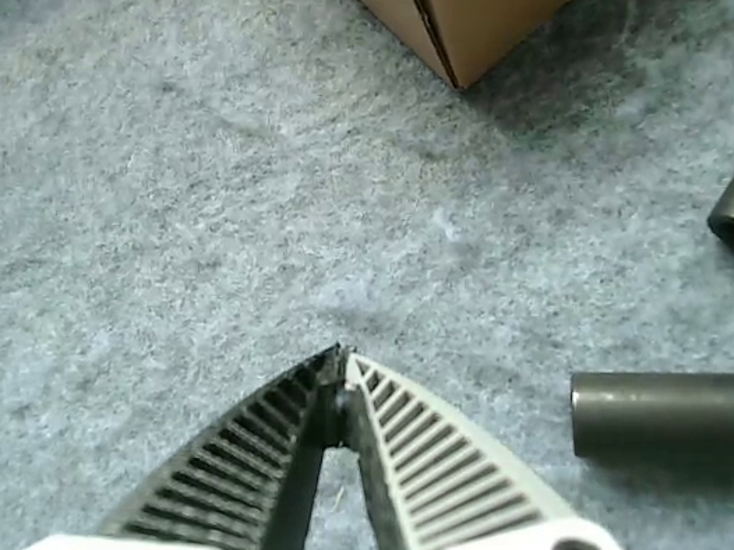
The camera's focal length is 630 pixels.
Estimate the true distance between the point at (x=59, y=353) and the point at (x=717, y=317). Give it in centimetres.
18.3 cm

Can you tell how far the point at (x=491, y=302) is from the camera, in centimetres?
15.5 cm

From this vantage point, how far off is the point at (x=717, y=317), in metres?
0.137 m

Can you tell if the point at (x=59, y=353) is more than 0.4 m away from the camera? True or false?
false

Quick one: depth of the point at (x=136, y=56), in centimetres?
22.2 cm

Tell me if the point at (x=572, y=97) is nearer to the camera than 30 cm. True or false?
true

